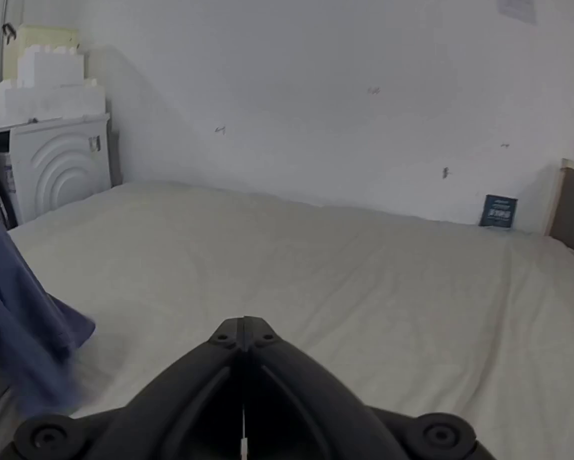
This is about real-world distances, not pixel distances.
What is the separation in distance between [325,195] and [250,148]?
378 mm

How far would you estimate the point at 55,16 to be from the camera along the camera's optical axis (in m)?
1.049

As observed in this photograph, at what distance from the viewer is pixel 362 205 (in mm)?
1173

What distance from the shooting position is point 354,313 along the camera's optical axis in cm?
51.9

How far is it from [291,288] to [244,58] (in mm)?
972

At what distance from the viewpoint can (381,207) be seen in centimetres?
115.9

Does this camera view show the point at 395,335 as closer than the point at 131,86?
Yes

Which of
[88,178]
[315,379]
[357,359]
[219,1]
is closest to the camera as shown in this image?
[315,379]

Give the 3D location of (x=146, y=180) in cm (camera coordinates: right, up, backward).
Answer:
(-67.2, 23.5, -123.6)

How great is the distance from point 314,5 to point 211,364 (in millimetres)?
1250

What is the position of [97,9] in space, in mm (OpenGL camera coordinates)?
(-1035, 1255, -1018)

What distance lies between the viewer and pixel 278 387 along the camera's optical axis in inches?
2.92

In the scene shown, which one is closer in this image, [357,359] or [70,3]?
[357,359]

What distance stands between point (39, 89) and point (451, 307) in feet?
5.031

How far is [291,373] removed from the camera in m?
0.077

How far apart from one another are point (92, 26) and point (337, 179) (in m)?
1.607

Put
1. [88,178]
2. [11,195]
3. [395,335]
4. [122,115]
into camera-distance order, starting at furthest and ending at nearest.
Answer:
[122,115] > [88,178] > [11,195] > [395,335]

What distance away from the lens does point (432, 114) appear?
0.984m

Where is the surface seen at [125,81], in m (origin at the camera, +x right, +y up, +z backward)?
(-0.821, 0.768, -1.167)

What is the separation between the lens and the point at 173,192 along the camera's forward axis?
107.6 cm

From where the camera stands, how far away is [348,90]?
39.99 inches

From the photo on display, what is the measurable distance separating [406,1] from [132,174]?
1560 mm
